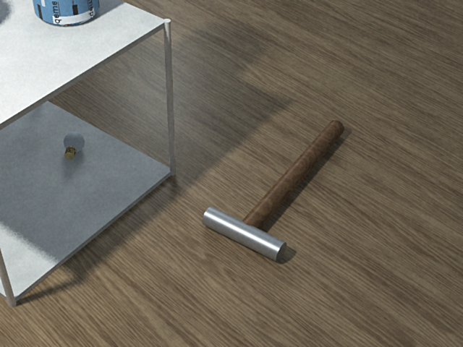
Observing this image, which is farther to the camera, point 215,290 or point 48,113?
point 48,113

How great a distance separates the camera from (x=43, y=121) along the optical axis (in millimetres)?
1069

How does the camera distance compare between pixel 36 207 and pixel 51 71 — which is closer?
pixel 51 71

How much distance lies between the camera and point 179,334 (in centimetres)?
80.9

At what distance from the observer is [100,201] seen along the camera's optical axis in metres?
0.950

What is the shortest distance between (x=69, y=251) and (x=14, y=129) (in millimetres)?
263

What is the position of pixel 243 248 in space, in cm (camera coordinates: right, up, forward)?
(1.5, -9.5, 90.6)

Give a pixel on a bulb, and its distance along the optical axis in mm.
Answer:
(73,144), 998 mm

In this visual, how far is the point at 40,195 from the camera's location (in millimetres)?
955

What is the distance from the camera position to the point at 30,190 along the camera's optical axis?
3.154 feet

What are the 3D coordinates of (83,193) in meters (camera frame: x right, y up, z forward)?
(-0.198, -0.027, 0.960)

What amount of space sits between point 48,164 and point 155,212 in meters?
0.175

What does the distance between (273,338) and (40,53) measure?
0.408 m

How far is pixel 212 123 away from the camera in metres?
1.088

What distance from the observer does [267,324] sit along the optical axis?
2.694 feet

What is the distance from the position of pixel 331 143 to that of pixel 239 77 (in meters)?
0.224

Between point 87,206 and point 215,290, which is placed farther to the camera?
point 87,206

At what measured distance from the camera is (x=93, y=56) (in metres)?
0.781
